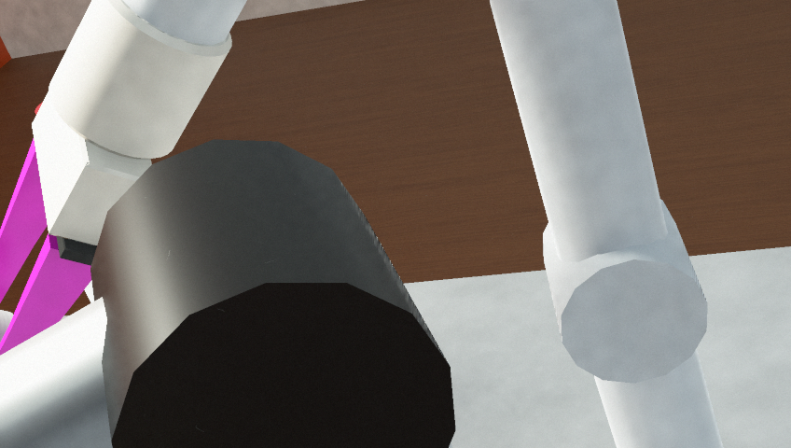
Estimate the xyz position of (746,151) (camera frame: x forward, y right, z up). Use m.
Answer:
(2.843, 0.731, 0.150)

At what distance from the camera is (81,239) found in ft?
2.01

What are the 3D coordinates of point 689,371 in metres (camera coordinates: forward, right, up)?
(0.688, 0.148, -0.074)

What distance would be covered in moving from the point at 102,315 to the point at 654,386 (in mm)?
421

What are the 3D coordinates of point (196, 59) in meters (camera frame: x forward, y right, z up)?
(0.585, -0.085, 0.071)

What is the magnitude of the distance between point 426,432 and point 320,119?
3.42 metres

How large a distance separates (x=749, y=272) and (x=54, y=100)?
0.55m

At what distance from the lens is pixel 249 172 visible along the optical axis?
32.3 cm

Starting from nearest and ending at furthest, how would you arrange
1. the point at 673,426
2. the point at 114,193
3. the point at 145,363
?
1. the point at 145,363
2. the point at 114,193
3. the point at 673,426

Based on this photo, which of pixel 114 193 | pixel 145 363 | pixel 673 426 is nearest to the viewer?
pixel 145 363

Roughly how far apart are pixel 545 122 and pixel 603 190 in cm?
4.3

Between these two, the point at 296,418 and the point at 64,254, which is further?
the point at 64,254

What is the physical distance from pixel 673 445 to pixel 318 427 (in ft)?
1.47

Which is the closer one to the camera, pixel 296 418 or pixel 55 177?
pixel 296 418

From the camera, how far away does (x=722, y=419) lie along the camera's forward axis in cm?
85.1

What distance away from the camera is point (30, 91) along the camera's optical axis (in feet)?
15.32

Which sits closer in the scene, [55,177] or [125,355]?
[125,355]

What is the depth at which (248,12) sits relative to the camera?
14.953 ft

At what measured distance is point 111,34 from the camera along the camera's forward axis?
579 mm

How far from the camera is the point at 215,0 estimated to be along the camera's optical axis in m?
0.57

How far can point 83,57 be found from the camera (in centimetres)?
59.0

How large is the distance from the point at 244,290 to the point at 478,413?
2.232ft

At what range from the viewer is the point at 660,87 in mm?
3209
